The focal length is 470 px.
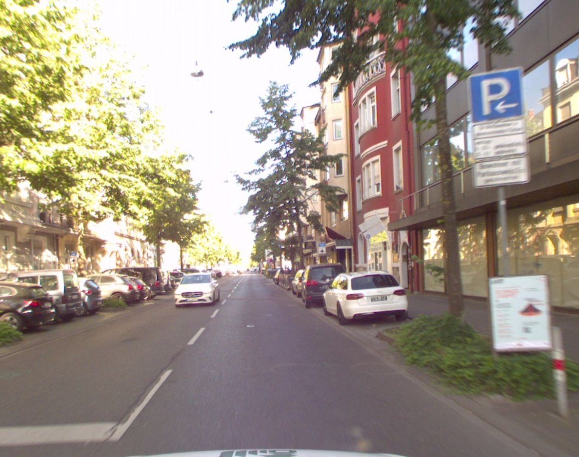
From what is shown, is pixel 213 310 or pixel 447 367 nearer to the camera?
pixel 447 367

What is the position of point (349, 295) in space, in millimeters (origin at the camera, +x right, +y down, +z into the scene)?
(1515, 1745, 12403)

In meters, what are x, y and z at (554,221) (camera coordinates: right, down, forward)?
(6.35, -0.12, 12.11)

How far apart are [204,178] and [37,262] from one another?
15818mm

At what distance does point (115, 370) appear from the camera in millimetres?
7190

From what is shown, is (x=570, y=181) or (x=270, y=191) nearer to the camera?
(x=570, y=181)

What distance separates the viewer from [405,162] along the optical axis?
2264 centimetres

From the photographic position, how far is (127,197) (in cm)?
2014

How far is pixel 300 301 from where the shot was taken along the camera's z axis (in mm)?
22267

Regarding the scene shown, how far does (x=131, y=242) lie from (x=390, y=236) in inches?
1286

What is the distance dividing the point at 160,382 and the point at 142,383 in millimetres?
249

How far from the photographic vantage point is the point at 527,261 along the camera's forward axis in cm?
1327

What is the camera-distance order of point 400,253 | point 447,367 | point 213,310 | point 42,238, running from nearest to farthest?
point 447,367 < point 213,310 < point 400,253 < point 42,238

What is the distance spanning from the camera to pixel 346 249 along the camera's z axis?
119 ft

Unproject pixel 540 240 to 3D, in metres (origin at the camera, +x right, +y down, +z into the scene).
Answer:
(6.32, 0.36, 12.66)

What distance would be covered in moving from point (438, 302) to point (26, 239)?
2131cm

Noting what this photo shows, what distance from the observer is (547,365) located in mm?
5523

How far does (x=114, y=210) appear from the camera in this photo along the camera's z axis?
2126 cm

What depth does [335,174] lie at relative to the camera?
35.5 m

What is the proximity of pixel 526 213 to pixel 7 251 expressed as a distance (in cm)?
2352

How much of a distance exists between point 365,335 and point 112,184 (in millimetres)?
12763

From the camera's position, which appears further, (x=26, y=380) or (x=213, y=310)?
(x=213, y=310)

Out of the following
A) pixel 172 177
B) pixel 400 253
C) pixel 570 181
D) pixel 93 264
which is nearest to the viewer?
pixel 570 181
